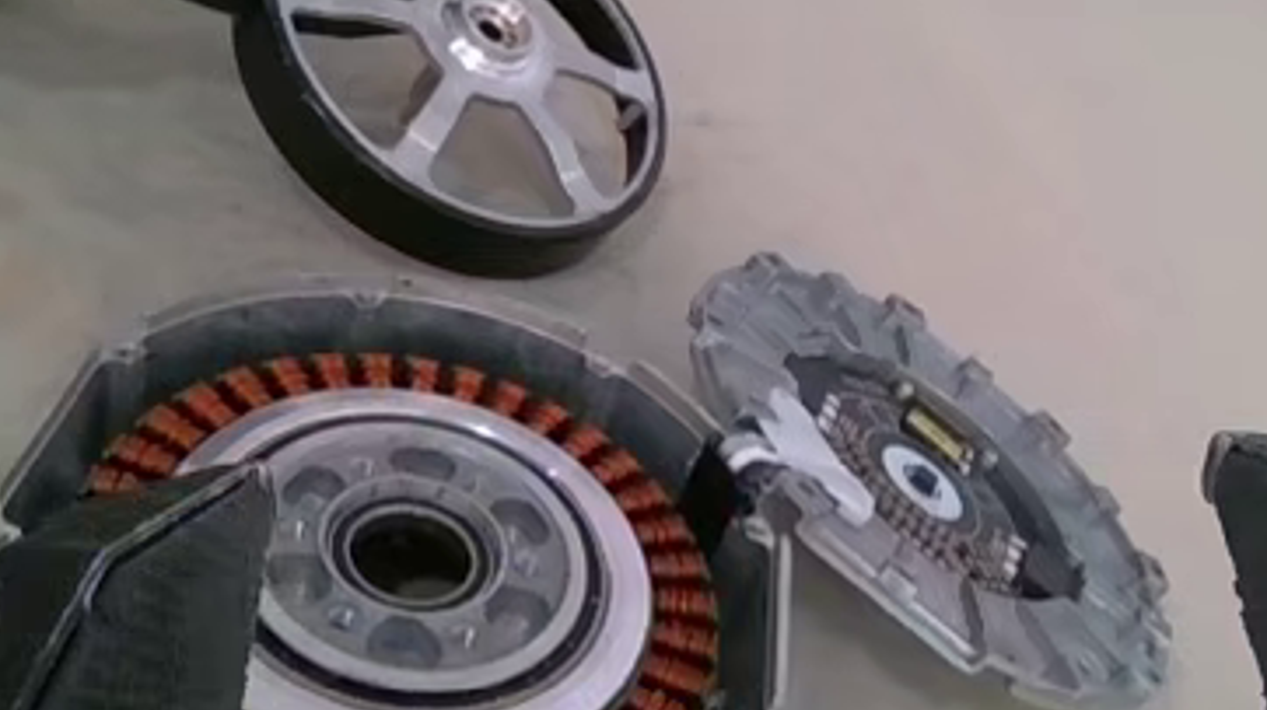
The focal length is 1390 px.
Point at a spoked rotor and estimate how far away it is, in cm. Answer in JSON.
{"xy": [463, 96], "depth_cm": 20.3}
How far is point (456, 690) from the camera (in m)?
0.13
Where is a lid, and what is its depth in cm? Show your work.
Position in the image: (936, 522)
Edges: (701, 289), (1163, 685)
Span in pixels = sqrt((1163 - 701)**2 + (685 - 289)**2) = 608 px
Physical span ~ 7.6 cm
Depth = focal length * physical span / span in pixels = 1390 * 7.6 / 608 = 17.4 cm
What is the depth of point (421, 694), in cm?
12.6
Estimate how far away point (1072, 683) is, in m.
0.16
